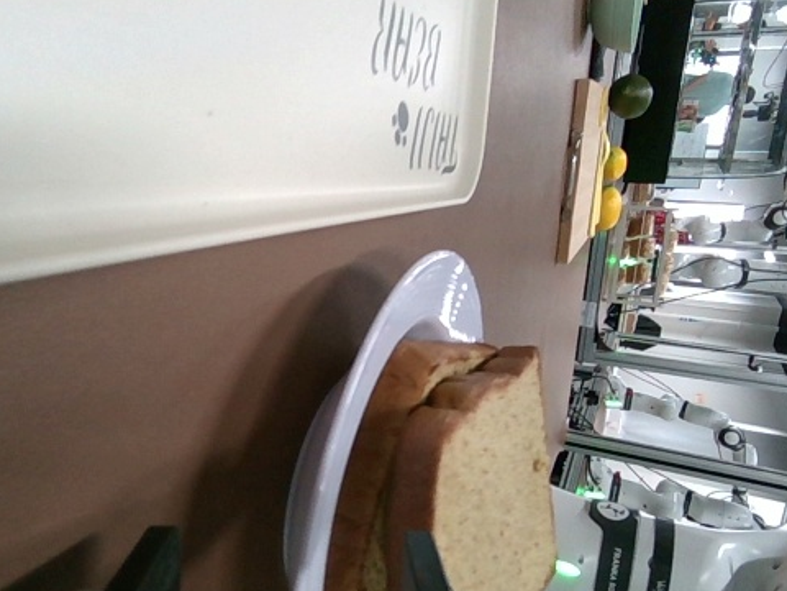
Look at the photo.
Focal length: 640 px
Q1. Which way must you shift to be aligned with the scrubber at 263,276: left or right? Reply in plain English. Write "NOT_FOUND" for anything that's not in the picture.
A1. NOT_FOUND

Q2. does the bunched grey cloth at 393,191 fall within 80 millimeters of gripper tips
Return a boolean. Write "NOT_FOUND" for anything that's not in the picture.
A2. NOT_FOUND

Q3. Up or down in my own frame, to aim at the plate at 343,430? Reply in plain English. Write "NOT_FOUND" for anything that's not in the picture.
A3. In image space, the end effector points at the plate at 343,430 after moving up.

